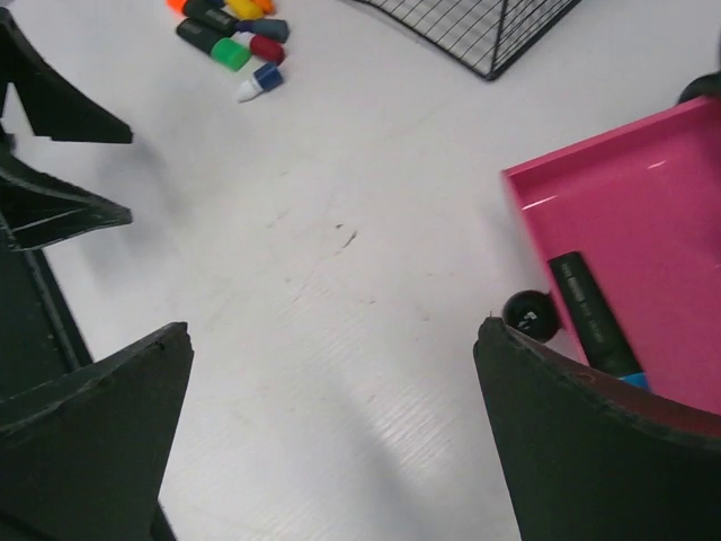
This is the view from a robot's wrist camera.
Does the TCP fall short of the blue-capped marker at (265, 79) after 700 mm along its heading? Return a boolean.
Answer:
False
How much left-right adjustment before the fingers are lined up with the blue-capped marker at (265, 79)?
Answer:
0.068 m left.
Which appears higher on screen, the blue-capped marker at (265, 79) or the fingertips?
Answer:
The blue-capped marker at (265, 79).
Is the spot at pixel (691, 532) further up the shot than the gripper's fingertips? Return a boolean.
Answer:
False.
